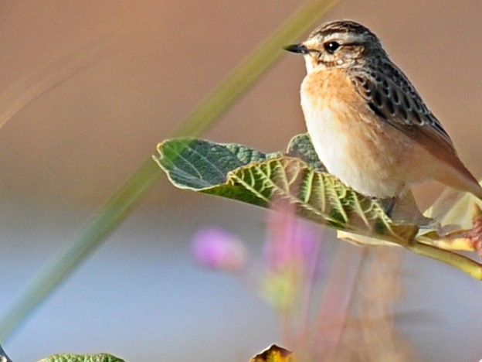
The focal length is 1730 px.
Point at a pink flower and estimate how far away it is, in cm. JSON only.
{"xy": [218, 250], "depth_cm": 54.8}
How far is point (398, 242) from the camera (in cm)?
58.8
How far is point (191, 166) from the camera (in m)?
0.631
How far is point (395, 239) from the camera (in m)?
0.589
